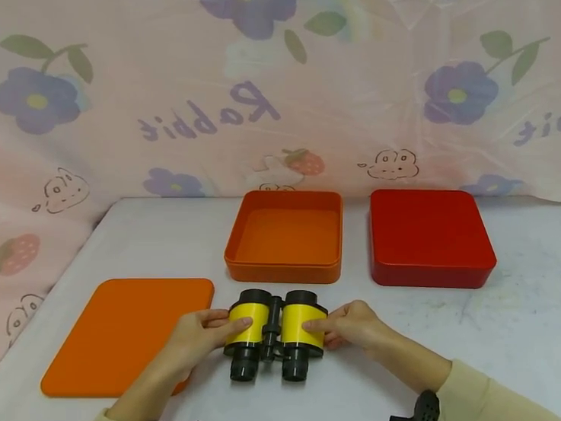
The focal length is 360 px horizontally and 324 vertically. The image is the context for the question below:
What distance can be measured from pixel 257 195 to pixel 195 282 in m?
0.19

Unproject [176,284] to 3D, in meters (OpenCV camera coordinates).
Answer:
(-0.164, 0.131, 0.610)

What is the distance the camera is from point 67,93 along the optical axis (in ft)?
1.91

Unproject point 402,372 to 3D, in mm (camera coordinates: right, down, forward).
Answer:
(133, 196, 382)

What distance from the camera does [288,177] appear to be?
68.4cm

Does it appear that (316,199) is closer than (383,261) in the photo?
No

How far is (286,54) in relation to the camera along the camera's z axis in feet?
1.48

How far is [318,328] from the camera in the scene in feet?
1.52

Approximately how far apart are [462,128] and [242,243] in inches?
15.75

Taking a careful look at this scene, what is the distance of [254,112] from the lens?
0.55 m

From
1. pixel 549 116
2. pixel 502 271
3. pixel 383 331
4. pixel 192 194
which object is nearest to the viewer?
pixel 383 331

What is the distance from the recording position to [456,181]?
602 millimetres

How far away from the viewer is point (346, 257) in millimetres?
606

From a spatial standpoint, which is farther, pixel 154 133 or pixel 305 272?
pixel 154 133

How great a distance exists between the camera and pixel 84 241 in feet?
2.31

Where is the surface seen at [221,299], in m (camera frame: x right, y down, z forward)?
(-0.090, 0.154, 0.584)

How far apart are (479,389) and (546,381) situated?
165 millimetres

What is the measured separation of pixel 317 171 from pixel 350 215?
0.12 meters

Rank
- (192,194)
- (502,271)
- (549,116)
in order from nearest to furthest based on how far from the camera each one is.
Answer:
(549,116)
(502,271)
(192,194)

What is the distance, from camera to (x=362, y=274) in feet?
1.90

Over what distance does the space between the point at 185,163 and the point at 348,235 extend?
1.104ft

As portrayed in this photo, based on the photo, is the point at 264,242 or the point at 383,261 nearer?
the point at 383,261

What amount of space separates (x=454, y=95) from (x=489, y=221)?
31.2 cm
